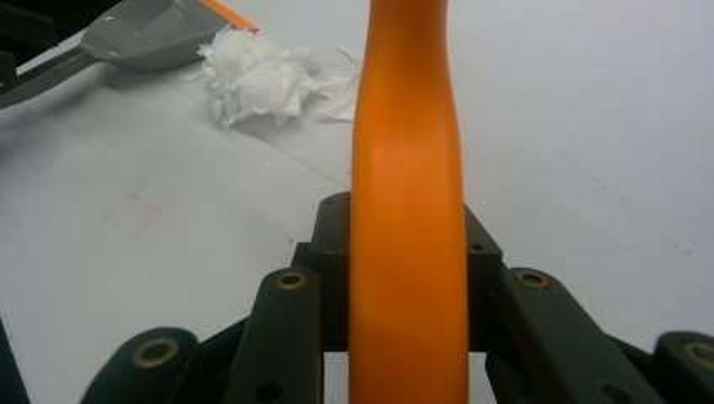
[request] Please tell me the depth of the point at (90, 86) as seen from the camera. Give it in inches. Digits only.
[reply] 15.4
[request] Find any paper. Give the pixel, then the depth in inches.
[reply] (260, 79), 9.9 inches
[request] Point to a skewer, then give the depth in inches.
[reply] Not in view.
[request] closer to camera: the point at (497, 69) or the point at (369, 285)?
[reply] point at (369, 285)
